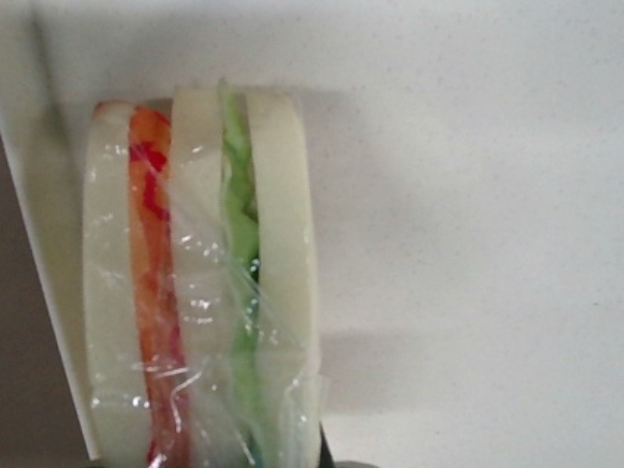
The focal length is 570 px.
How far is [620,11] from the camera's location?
5.79 inches

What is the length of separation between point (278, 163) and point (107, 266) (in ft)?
0.135

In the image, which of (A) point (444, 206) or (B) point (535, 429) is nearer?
(A) point (444, 206)

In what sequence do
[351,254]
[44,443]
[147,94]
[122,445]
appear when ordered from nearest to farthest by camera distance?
[122,445], [147,94], [351,254], [44,443]

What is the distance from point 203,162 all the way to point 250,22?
0.043m

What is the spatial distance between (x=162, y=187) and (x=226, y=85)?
0.036m

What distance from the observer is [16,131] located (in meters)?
0.141

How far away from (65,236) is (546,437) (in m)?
0.174

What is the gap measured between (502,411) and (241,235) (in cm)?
12.7

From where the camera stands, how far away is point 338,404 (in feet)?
0.621

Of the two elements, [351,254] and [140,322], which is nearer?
[140,322]

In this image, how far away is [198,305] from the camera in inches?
4.39

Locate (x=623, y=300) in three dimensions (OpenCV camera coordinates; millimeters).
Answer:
(96, 21, 181)

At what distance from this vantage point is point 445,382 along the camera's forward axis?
7.45 inches

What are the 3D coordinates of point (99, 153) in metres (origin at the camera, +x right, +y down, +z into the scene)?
(-0.046, -0.017, 0.121)

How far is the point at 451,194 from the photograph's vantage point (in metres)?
0.163

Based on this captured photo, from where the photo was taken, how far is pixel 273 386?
10.9 cm

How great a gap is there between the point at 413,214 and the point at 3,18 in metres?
0.117

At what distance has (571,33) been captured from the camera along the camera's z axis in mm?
148

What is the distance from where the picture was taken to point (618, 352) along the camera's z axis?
0.189m

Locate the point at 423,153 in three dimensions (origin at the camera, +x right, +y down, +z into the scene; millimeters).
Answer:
(30, -22, 158)

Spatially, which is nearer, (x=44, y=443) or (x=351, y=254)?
(x=351, y=254)

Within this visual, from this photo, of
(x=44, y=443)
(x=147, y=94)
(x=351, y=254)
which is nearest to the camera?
(x=147, y=94)
